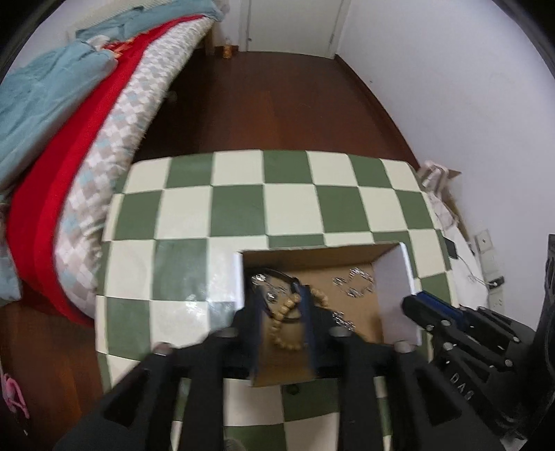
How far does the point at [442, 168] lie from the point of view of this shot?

Roughly 0.574 m from the viewpoint.

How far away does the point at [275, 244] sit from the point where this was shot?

About 0.262 m.

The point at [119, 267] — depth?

The camera is 0.221 m from the point at [119, 267].

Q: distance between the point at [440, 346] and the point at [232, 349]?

Roughly 0.117 m.

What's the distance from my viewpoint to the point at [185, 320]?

Its depth is about 0.213 m.

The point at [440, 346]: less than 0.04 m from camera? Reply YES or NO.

NO.

